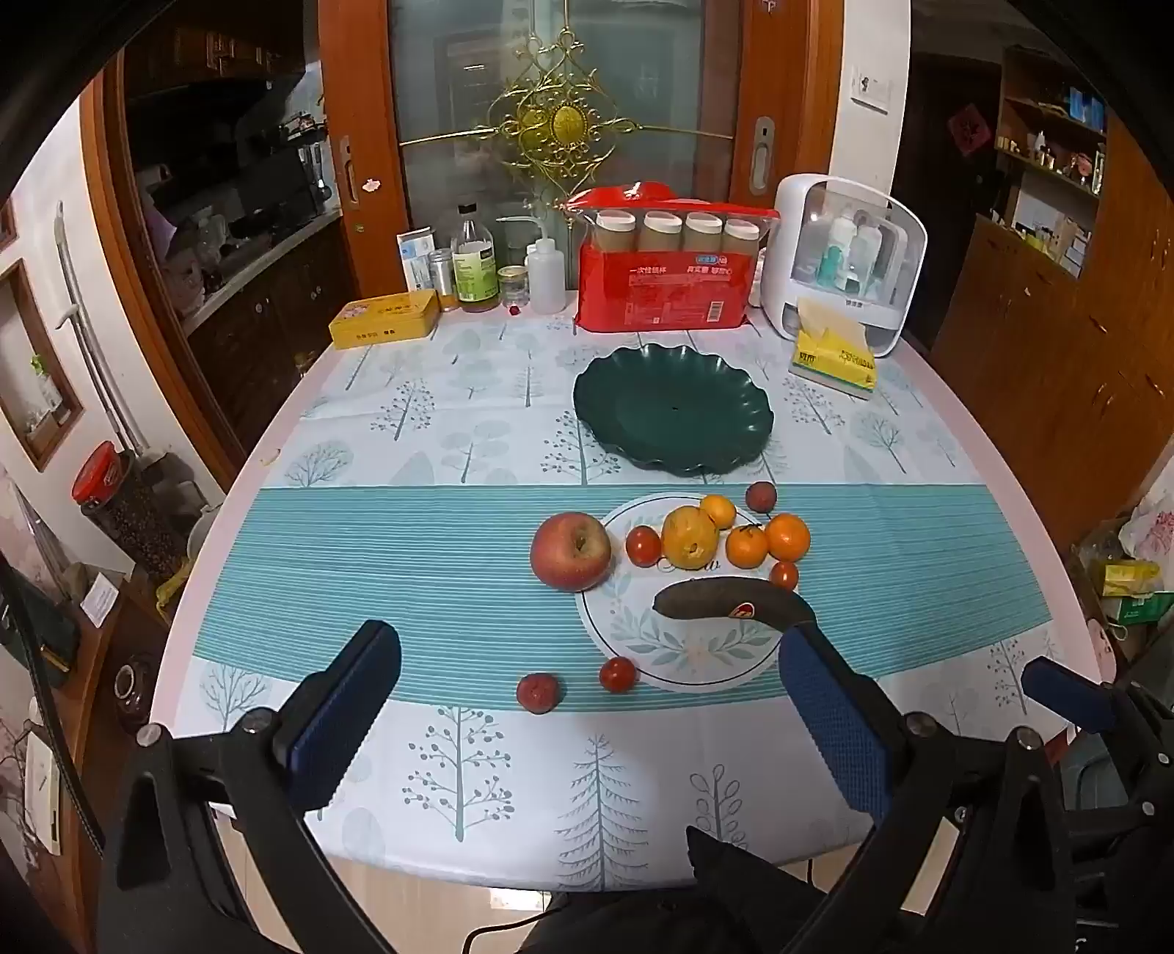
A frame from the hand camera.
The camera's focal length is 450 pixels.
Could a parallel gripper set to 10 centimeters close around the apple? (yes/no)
Yes.
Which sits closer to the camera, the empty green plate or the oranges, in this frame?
Should be the oranges.
